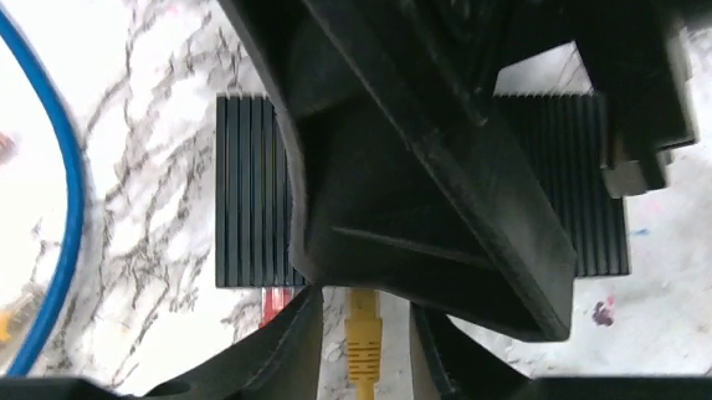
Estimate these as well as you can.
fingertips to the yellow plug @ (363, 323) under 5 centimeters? Yes.
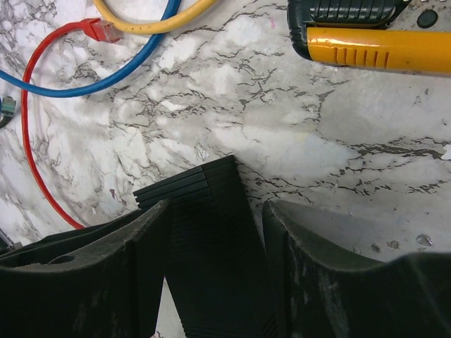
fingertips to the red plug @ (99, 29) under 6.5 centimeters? No.
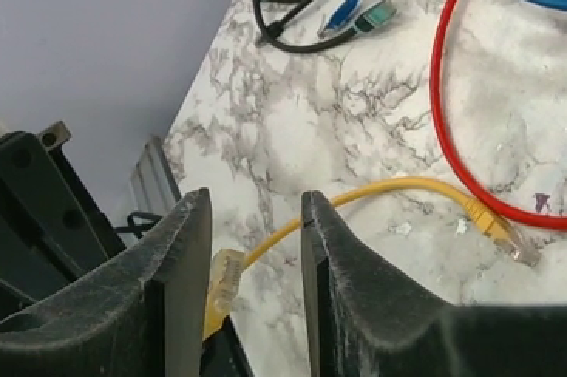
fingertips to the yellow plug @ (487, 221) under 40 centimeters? Yes.
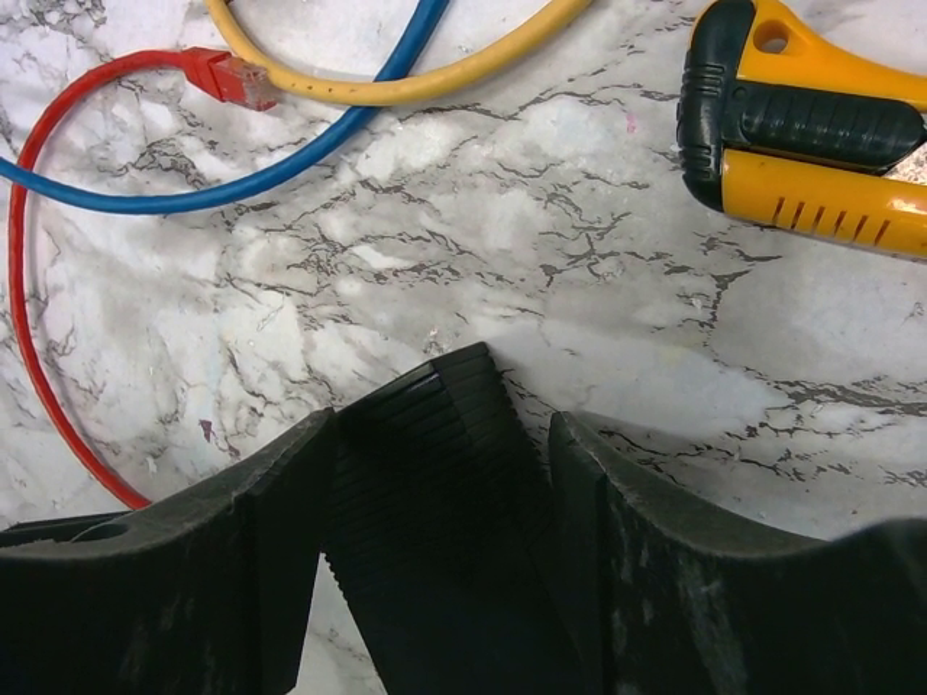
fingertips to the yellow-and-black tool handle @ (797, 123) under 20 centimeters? Yes.
